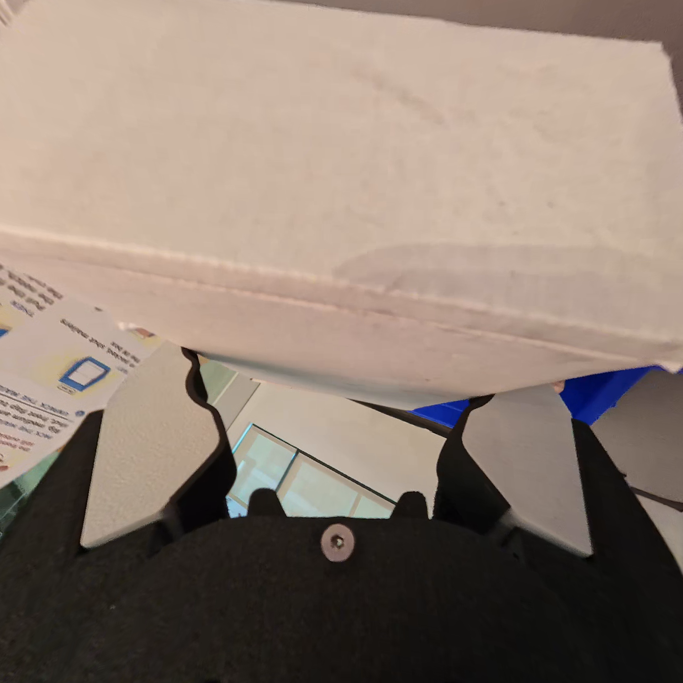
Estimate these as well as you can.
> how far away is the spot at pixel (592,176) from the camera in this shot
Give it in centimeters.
3.9 centimetres, roughly.
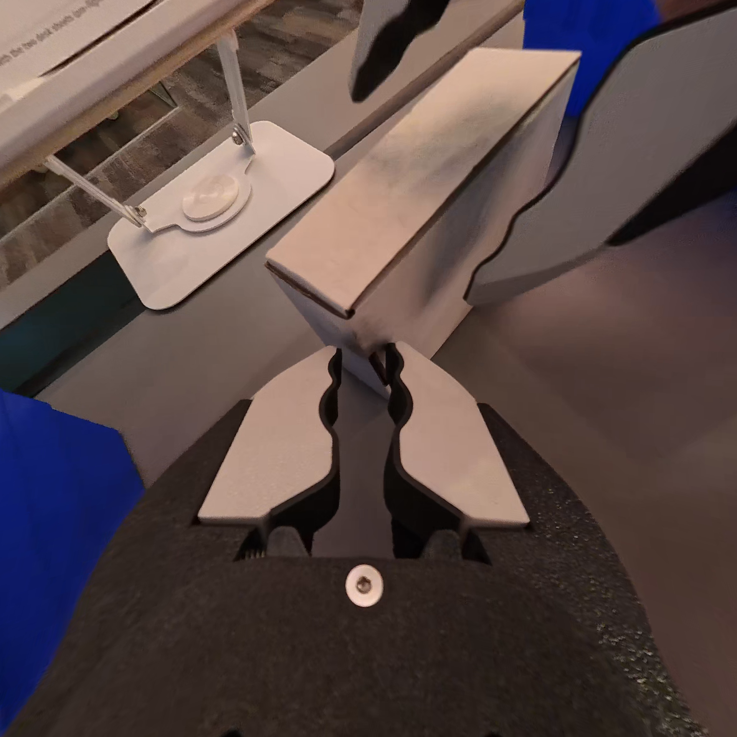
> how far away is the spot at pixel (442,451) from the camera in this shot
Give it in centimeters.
7.8 centimetres, roughly.
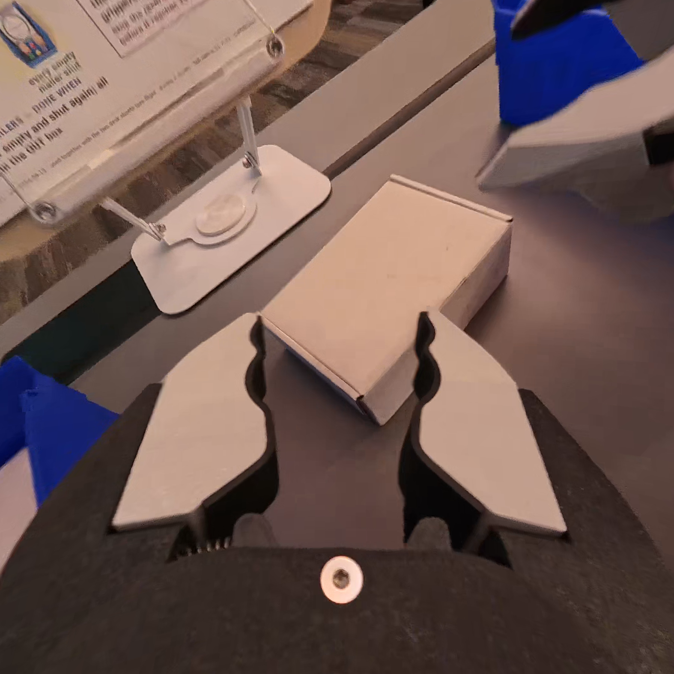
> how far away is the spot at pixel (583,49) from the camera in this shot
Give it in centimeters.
23.1 centimetres, roughly.
